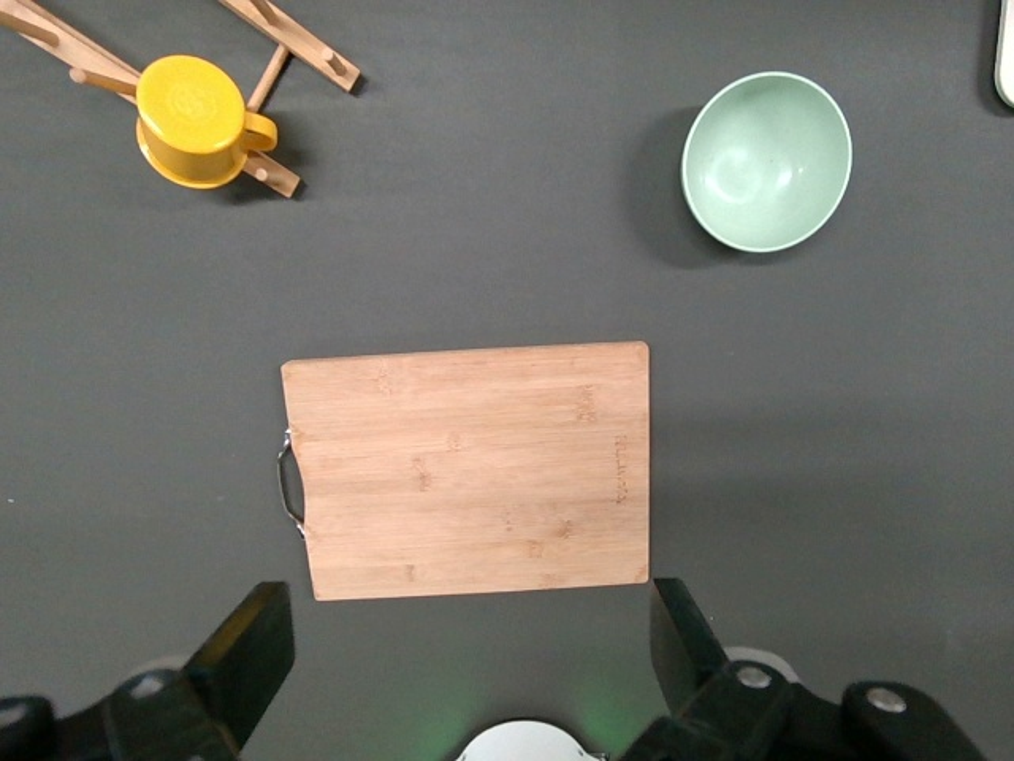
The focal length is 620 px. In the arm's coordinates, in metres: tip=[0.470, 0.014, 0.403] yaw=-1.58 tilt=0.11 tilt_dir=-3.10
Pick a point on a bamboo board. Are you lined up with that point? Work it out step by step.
Bamboo board: pixel (487, 468)
Spot straight below the gripper: (497, 368)
Gap right in the picture: about -0.011 m
Gap up in the picture: about -0.094 m
Picture right, in the arm's axes = (cos(yaw), sin(yaw)) = (cos(-1.58), sin(-1.58)) = (-0.009, -1.000)
Picture up, in the arm's axes = (-sin(yaw), cos(yaw)) = (1.000, -0.009)
Move = gap right * picture right + gap up * picture up = -0.011 * (-0.009, -1.000) + (-0.094) * (1.000, -0.009) = (-0.094, 0.012) m
New position = tip + move = (0.470, 0.014) + (-0.094, 0.012) = (0.376, 0.026) m
Distance to move = sqrt((-0.094)^2 + 0.012^2) = 0.095 m
Lined up (within 0.02 m)? 0.095 >= 0.02, so no
